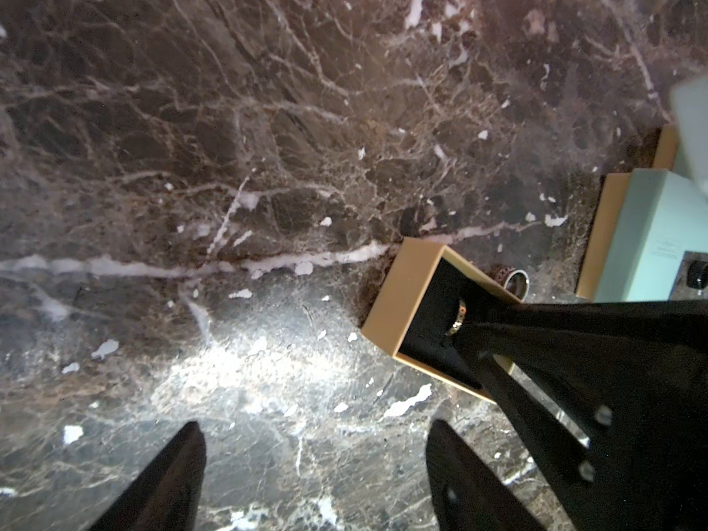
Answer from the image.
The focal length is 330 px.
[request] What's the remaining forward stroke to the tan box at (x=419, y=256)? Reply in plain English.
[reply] About 68 millimetres along the axis.
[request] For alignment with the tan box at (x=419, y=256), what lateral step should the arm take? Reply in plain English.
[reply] Something like 48 millimetres right.
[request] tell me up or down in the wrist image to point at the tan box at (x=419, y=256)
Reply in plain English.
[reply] Up.
